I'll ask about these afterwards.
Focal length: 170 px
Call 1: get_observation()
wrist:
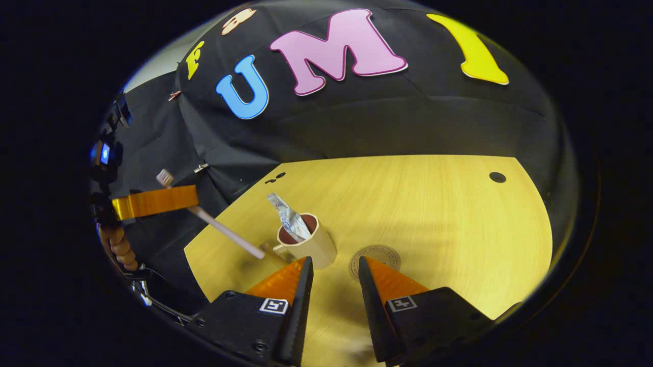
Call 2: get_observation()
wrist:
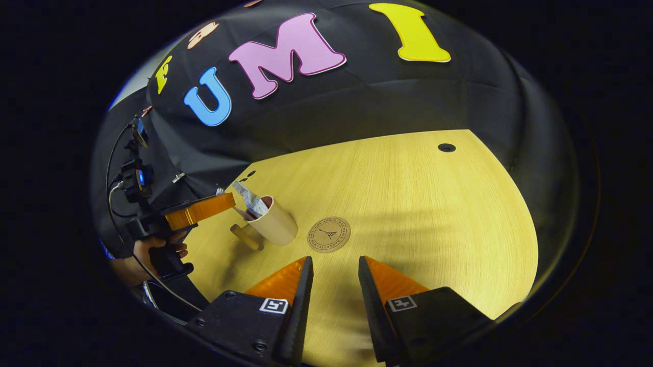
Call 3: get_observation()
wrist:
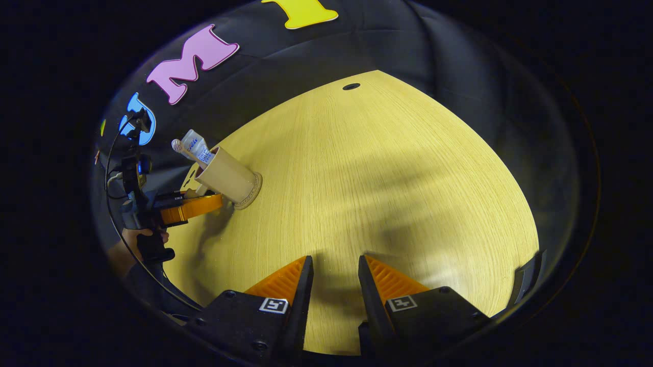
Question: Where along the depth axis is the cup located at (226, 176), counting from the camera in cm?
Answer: 23.5 cm

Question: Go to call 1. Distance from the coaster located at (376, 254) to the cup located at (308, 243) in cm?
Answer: 12.1 cm

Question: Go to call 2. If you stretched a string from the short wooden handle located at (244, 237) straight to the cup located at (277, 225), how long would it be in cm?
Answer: 7.6 cm

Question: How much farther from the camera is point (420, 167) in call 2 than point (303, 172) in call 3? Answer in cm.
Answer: 9.1 cm

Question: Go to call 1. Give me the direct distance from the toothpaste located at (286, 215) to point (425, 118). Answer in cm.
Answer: 44.8 cm

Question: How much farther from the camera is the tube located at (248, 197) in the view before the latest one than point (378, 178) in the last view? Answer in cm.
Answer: 9.0 cm

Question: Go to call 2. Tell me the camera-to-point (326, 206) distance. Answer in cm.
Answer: 36.7 cm

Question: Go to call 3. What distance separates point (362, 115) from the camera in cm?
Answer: 26.8 cm

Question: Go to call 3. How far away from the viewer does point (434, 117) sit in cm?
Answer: 19.9 cm

